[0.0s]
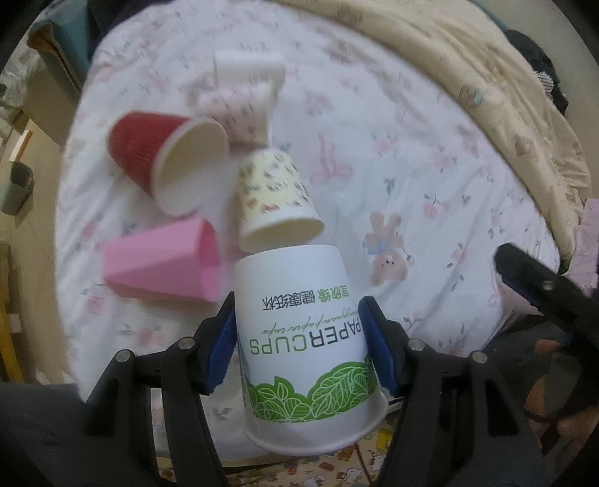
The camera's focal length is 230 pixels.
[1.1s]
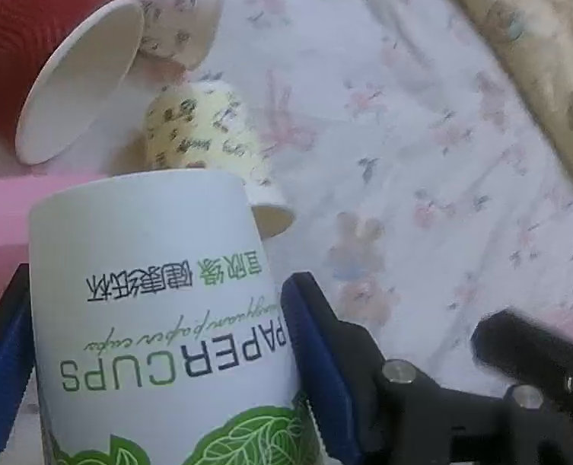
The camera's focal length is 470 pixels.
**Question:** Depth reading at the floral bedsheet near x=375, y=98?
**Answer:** It's 35.7 cm away.

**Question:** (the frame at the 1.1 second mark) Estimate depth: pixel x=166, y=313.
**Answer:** Looks like 7.9 cm.

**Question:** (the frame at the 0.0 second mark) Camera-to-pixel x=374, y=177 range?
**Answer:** Depth: 24.7 cm.

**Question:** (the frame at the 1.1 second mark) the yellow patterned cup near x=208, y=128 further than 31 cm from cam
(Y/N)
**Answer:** N.

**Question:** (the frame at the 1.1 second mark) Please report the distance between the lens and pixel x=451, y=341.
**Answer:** 31.9 cm, roughly.

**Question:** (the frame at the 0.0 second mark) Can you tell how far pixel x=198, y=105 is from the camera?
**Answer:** It's about 17.7 cm away.

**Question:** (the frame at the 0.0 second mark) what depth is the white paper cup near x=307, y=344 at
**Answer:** Close to 7.4 cm.

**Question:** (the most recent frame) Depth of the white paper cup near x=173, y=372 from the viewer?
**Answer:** About 7.7 cm.

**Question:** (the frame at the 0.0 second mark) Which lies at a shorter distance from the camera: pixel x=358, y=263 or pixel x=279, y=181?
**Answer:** Pixel x=279, y=181 is in front.

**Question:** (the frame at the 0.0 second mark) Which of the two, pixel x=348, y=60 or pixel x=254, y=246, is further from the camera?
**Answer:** Pixel x=348, y=60 lies farther out.

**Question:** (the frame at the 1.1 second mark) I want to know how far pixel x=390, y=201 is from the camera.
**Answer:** The depth is 33.1 cm.

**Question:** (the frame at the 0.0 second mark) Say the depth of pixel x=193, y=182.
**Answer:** 19.0 cm.

